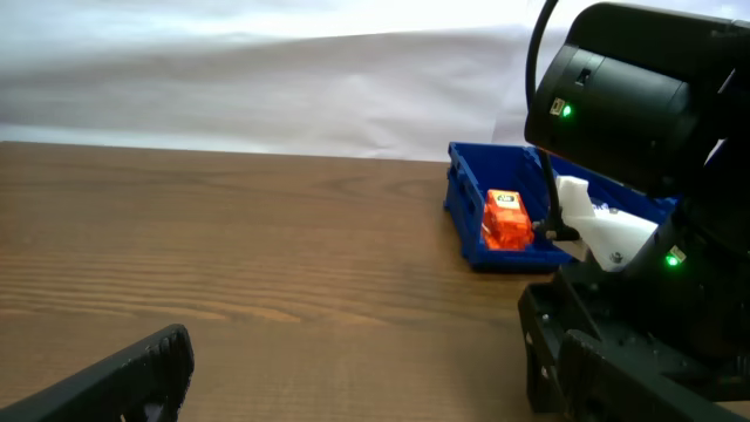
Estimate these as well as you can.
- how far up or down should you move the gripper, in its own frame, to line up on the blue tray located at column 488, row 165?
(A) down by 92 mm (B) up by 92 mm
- A
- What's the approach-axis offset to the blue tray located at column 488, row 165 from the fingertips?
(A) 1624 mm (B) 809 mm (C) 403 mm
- C
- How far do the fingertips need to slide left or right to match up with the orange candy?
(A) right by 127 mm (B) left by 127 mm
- A
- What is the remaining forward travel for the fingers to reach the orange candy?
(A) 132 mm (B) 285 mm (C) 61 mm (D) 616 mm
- B
